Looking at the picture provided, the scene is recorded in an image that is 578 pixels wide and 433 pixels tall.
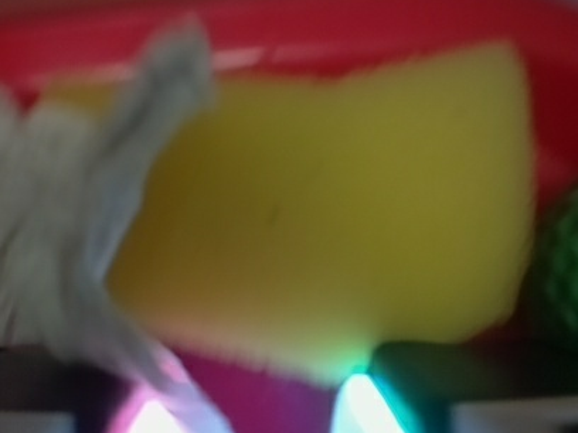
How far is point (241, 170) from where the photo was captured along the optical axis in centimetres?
6.5

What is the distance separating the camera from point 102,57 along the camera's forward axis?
6.3cm

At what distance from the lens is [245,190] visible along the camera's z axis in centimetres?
6.5

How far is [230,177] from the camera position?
2.53 inches

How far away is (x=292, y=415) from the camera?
0.260 ft

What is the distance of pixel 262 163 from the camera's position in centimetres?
6.5

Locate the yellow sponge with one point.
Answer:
(353, 222)
